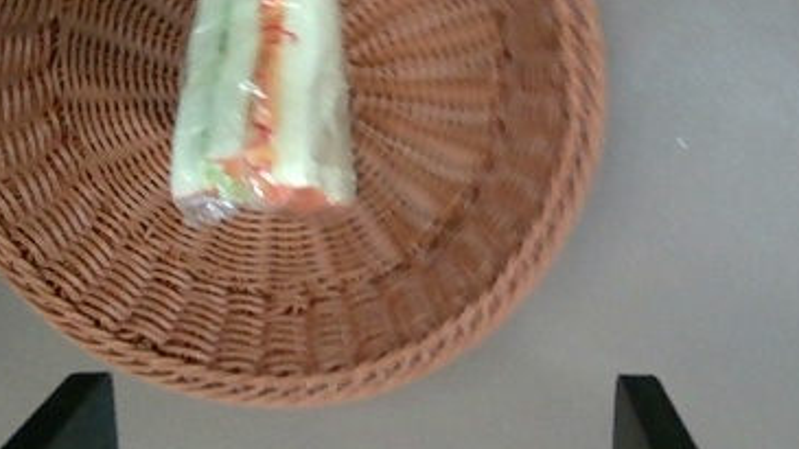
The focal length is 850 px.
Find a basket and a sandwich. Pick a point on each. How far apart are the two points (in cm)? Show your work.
Basket: pixel (452, 233), depth: about 41.5 cm
Sandwich: pixel (263, 49), depth: about 32.5 cm
Offset across the image: about 11.1 cm
Depth offset = 41.5 - 32.5 = 9.0 cm
Straight-line distance = sqrt(offset across the image^2 + depth offset^2) = sqrt(11.1^2 + 9.0^2) = 14.3 cm
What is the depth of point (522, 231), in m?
0.381
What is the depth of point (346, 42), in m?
0.399
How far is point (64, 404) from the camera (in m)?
0.133
